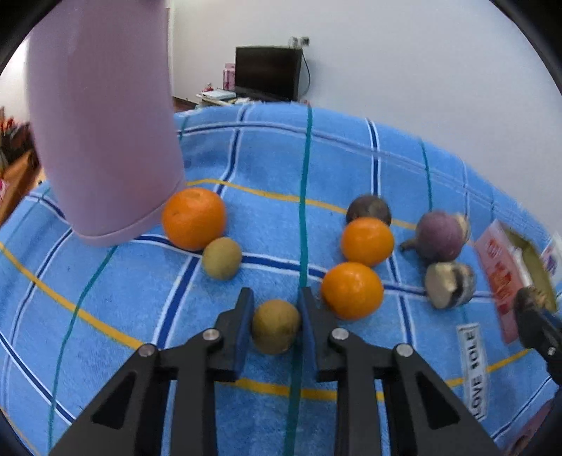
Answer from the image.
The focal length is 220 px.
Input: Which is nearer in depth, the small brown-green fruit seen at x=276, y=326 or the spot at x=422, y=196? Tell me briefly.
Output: Looks like the small brown-green fruit seen at x=276, y=326.
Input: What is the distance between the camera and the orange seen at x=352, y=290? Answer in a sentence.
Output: The orange seen at x=352, y=290 sits about 11.4 cm away.
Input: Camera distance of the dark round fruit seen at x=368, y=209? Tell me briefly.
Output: Looks like 17.2 cm.
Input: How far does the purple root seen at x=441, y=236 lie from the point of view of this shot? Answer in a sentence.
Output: It's 13.7 cm away.
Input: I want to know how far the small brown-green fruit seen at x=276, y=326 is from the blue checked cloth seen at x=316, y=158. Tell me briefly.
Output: Estimated: 17.7 cm.
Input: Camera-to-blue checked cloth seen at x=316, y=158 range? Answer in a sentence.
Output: I'd say 21.2 cm.
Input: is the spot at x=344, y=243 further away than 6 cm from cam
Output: yes
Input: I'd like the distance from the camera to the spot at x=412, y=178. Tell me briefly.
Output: Approximately 21.4 cm.
